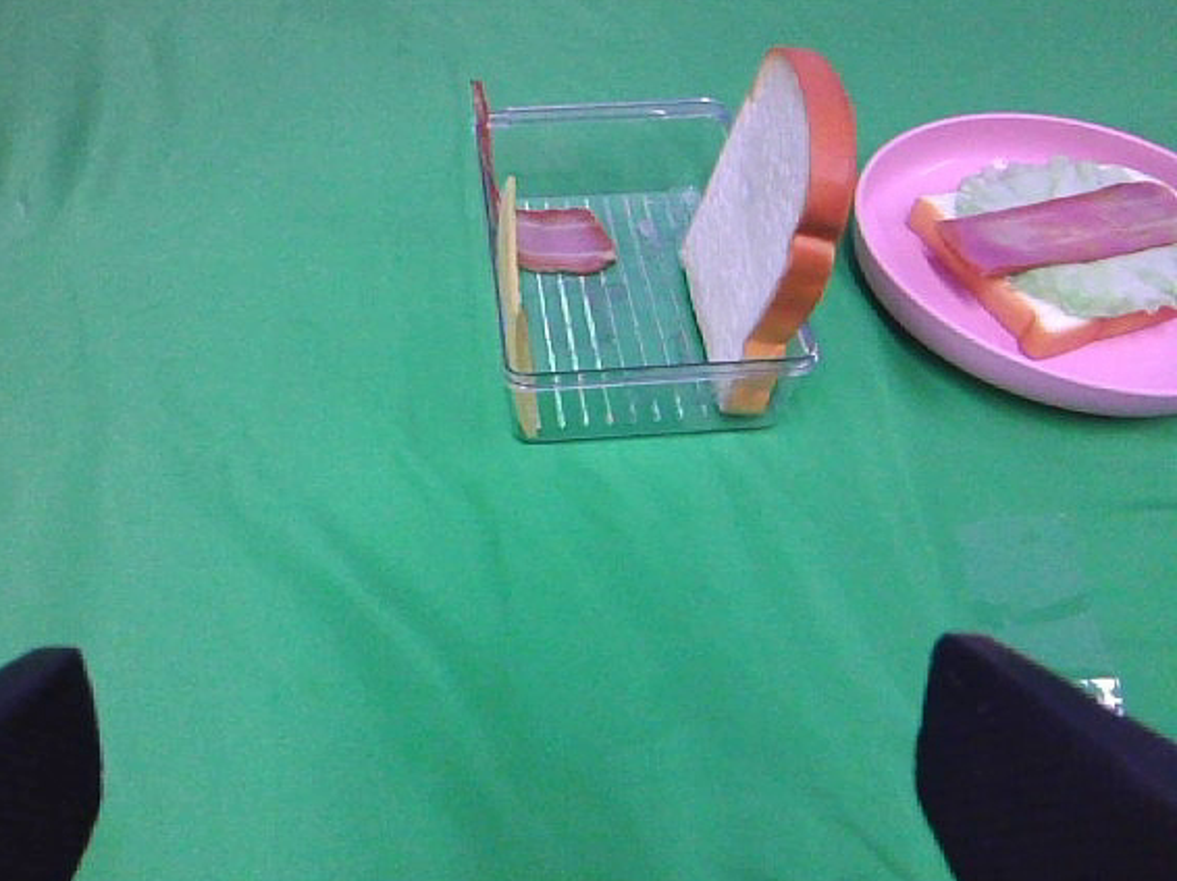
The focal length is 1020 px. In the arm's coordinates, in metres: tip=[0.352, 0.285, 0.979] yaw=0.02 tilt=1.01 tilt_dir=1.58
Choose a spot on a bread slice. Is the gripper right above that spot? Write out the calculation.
Bread slice: at (772, 212)
Where the gripper would land: below the picture
Gap right in the picture ≈ 0.113 m
Gap up in the picture ≈ 0.280 m
Picture right, in the arm's axes = (cos(yaw), sin(yaw)) = (cos(0.02), sin(0.02)) = (1.000, 0.020)
Picture up, in the arm's axes = (-sin(yaw), cos(yaw)) = (-0.020, 1.000)
Move = gap right × picture right + gap up × picture up = 0.113 × (1.000, 0.020) + 0.280 × (-0.020, 1.000) = (0.107, 0.282) m
Goal = tip + move = (0.352, 0.285) + (0.107, 0.282) = (0.459, 0.567) m
Length of the move = √(0.107² + 0.282²) = 0.302 m
Lined up (within 0.02 m)? 0.302 ≥ 0.02, so no
